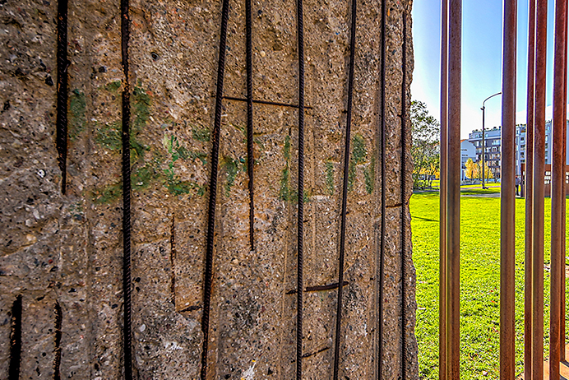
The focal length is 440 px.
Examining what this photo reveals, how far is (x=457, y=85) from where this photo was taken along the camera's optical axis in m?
1.76

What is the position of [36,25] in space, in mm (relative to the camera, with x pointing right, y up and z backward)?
(-470, 317, -901)

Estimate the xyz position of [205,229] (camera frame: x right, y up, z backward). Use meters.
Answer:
(-0.18, -0.09, -1.08)

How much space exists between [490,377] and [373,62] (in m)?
2.42

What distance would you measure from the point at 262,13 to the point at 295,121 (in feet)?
0.96

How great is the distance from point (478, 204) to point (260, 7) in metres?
16.9

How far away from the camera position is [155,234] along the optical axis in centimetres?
102

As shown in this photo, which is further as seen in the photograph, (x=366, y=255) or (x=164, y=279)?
(x=366, y=255)

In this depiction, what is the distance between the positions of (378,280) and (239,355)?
51 centimetres

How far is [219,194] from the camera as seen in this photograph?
1113 millimetres

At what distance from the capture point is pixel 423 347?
11.0ft

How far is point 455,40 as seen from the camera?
1.77 m

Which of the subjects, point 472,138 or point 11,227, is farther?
point 472,138

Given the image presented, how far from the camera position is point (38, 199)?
0.90 meters

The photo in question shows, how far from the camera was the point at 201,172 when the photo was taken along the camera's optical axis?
1076 millimetres

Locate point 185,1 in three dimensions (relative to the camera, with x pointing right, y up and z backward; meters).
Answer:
(-0.22, 0.44, -1.05)

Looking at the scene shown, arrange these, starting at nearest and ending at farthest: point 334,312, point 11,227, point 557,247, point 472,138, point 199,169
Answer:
point 11,227 < point 199,169 < point 334,312 < point 557,247 < point 472,138

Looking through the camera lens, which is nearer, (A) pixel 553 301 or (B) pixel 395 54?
(B) pixel 395 54

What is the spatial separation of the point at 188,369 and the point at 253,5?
903 millimetres

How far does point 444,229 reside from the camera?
189 centimetres

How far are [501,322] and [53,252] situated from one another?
1840mm

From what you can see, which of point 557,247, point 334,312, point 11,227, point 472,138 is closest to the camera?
point 11,227

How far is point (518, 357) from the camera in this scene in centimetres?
317
